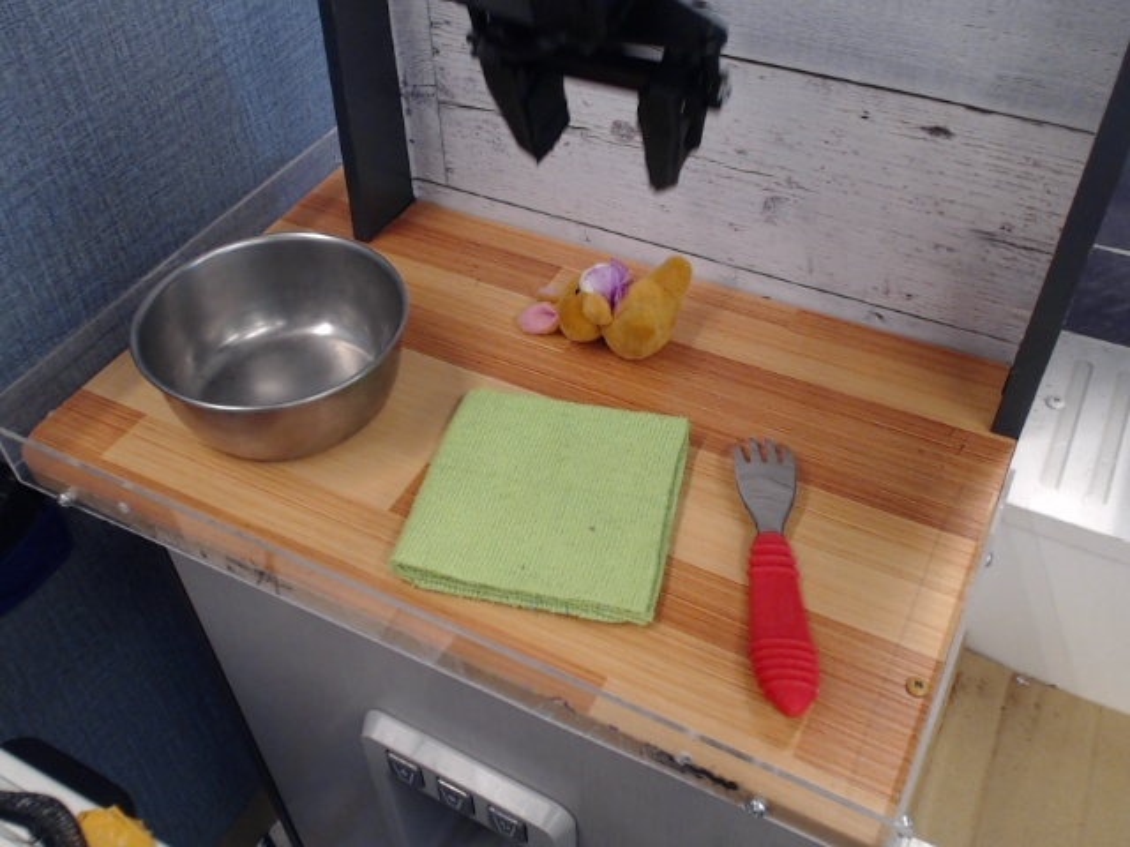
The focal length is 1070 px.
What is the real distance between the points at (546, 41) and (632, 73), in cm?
3.8
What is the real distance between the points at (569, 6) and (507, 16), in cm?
3.1
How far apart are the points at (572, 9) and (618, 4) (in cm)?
1.7
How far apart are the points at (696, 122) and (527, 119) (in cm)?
6.4
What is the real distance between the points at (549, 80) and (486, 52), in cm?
3.5
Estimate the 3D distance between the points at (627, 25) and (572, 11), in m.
0.020
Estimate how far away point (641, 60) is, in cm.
37.3
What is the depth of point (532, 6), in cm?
35.7
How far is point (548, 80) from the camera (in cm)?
41.1
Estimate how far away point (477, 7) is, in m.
0.376
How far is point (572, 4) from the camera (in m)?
0.347
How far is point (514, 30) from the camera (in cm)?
38.7
